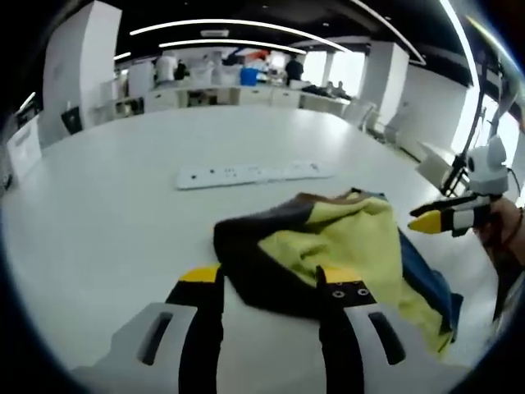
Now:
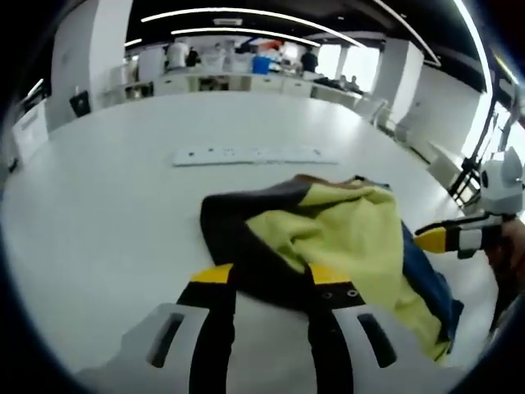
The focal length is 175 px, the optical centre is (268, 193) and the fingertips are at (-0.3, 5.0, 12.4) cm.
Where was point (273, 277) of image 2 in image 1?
[285, 291]
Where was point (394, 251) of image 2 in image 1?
[393, 257]
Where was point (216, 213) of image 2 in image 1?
[230, 238]
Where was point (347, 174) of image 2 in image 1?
[343, 186]
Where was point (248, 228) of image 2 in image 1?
[261, 250]
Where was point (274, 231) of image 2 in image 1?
[286, 251]
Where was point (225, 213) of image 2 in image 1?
[239, 237]
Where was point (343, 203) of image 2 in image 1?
[344, 217]
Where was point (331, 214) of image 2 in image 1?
[335, 229]
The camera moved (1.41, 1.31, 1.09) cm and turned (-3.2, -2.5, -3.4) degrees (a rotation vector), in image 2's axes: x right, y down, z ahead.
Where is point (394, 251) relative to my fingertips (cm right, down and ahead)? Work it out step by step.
In image 1: (393, 257)
Lens distortion: too large to triangulate
Depth by eye ≈ 13.5 cm
Right of the camera ≈ 12.6 cm
Down from the camera ≈ 5.9 cm
Offset = (right, down, depth) − fingertips = (12.6, 5.9, 13.5) − (-0.3, 5.0, 12.4) = (12.9, 0.9, 1.1) cm
Is that point where the fingertips would close? no
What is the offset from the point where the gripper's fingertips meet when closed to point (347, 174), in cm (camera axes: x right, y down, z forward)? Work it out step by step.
In image 1: (343, 186)
Lens distortion: small
Corrected for the turn = (343, 186) rotated by (3.2, 2.5, 3.4) degrees = (353, 181)
Shift in y = 181 − 174 = 7 px, too small to triangulate
Depth by eye ≈ 28.6 cm
Right of the camera ≈ 13.9 cm
Down from the camera ≈ -3.3 cm
Offset = (right, down, depth) − fingertips = (13.9, -3.3, 28.6) − (-0.3, 5.0, 12.4) = (14.2, -8.3, 16.2) cm
Is that point where the fingertips would close? no
